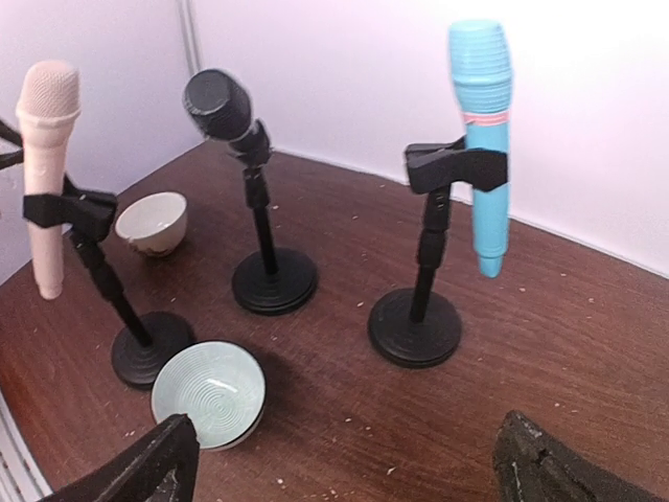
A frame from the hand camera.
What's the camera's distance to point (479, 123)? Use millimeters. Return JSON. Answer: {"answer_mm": 221}
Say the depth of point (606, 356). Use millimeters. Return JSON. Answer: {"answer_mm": 348}
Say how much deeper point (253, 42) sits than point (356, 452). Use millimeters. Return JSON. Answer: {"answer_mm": 364}
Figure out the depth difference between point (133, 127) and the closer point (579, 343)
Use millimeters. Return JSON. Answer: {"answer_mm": 327}
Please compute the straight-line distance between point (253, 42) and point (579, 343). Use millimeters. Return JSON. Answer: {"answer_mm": 802}
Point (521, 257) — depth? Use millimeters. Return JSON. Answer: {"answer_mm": 490}
